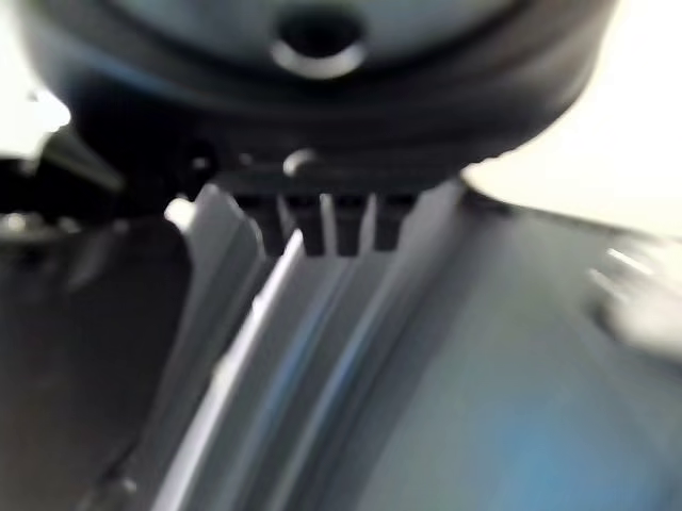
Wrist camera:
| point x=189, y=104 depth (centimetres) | 4.9 |
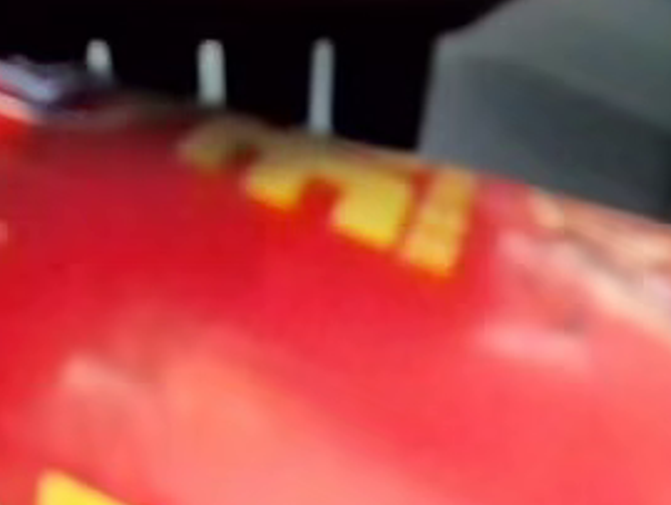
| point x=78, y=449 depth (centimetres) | 7.8 |
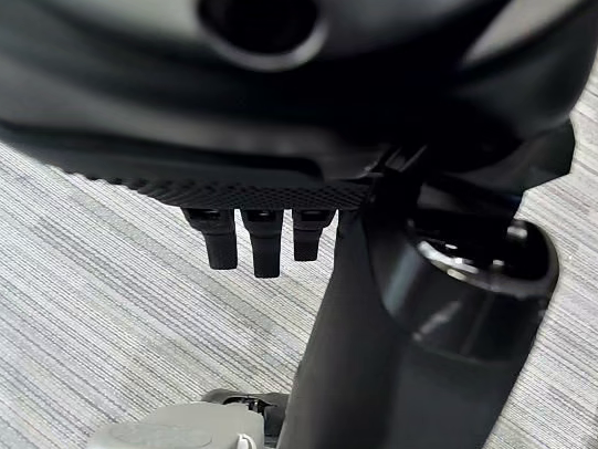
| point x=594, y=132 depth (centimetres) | 75.8 |
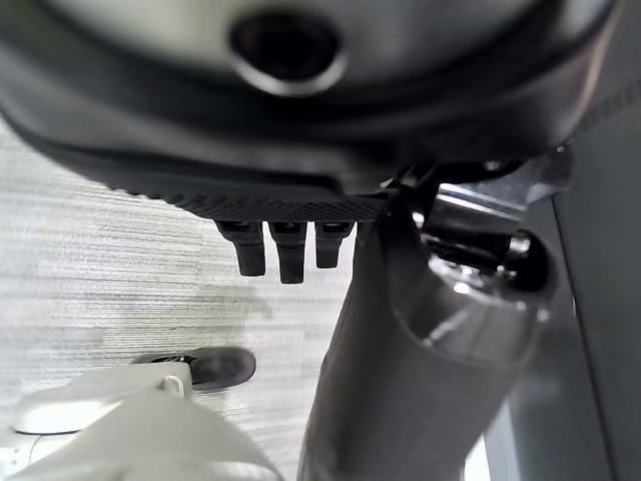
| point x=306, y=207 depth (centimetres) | 8.1 |
